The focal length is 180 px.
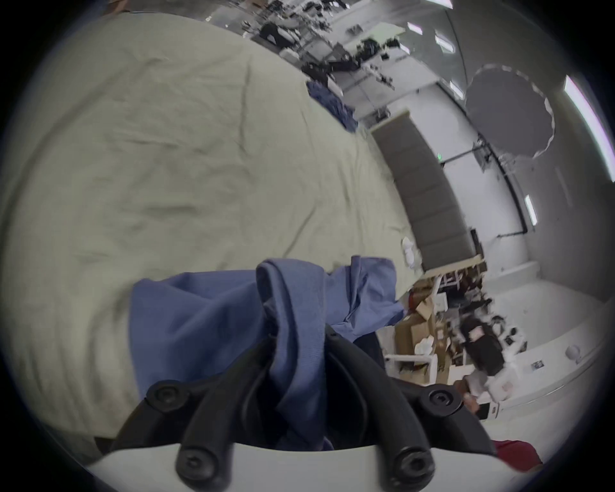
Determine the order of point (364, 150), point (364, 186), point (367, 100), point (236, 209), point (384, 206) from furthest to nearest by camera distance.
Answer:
point (367, 100)
point (364, 150)
point (384, 206)
point (364, 186)
point (236, 209)

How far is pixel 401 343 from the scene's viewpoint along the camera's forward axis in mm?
1521

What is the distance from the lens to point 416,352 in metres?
1.36

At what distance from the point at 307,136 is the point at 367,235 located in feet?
0.98

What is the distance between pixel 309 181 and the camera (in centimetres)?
34.0

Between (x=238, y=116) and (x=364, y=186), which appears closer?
(x=238, y=116)

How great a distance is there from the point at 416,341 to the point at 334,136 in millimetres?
1844

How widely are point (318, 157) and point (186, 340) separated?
0.43m

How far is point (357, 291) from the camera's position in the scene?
0.26 m

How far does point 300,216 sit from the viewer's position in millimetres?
287

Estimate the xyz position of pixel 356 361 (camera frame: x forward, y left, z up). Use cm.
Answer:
(6.4, -2.0, -4.8)

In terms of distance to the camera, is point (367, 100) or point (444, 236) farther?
point (367, 100)

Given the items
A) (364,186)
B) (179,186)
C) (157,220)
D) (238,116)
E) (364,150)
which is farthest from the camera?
(364,150)

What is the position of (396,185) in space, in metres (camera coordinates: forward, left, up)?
(1.080, -0.593, 0.409)

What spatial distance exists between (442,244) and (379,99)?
2.64m

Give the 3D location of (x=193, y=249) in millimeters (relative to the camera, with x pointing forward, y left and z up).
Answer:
(155, 111, -3)

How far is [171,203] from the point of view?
0.15 meters

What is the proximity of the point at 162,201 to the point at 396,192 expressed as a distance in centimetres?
116.2

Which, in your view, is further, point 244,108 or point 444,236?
point 444,236

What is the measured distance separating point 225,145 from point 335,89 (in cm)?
267.1

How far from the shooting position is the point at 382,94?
2.06m

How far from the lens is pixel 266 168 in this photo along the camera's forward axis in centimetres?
26.4

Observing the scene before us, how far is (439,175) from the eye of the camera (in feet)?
2.90
